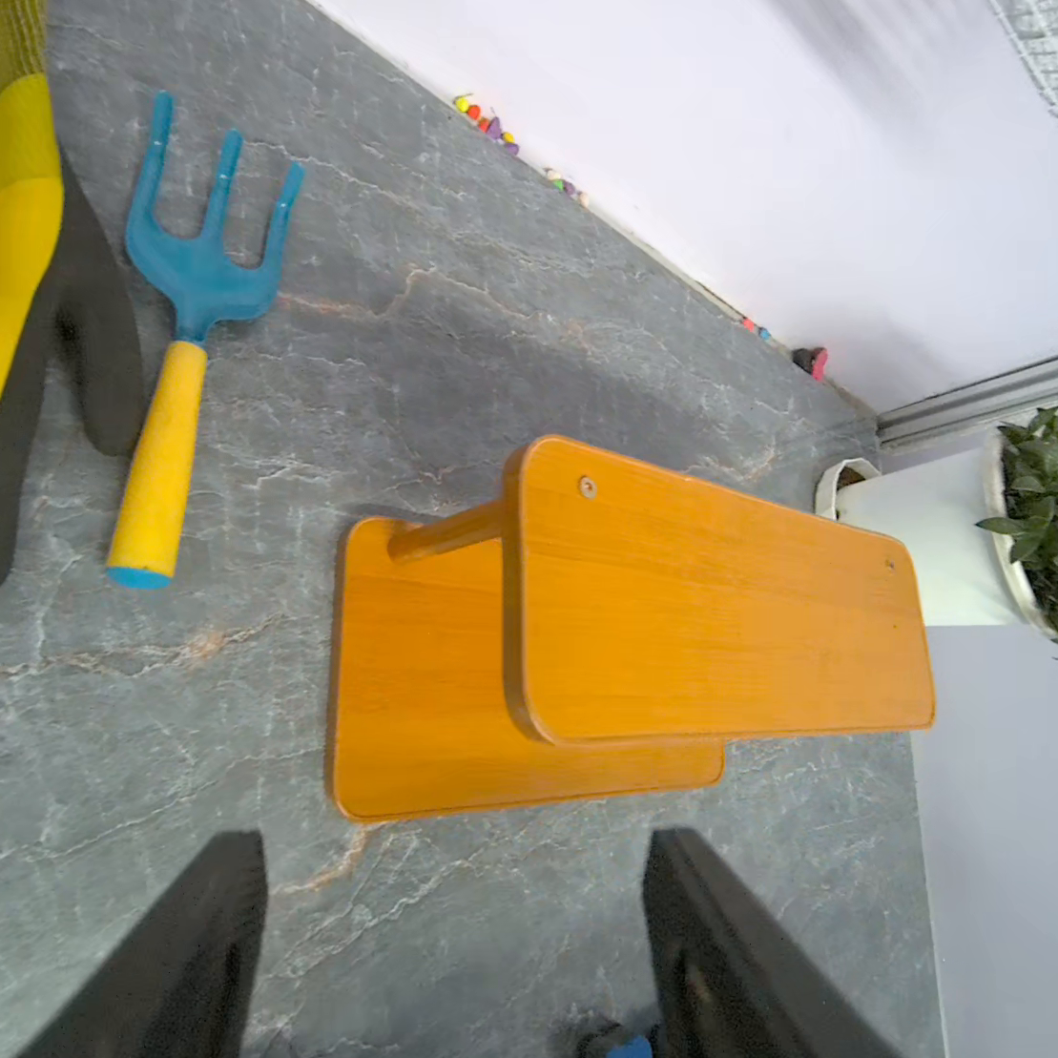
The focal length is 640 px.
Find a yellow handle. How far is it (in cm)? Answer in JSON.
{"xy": [147, 537], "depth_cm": 25.4}
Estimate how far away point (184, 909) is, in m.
0.077
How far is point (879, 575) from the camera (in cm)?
34.2
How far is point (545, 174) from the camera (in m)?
0.511
